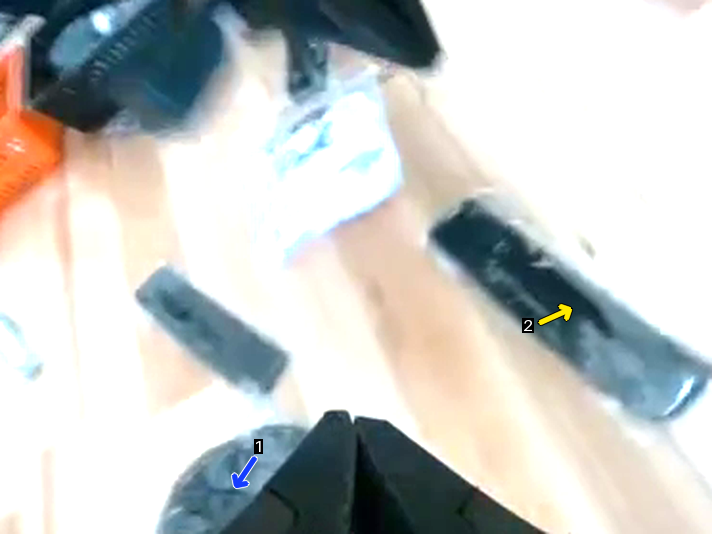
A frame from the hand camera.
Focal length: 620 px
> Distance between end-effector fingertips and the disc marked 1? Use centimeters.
18.2
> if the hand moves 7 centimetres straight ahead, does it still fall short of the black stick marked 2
Yes
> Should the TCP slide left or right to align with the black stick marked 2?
right
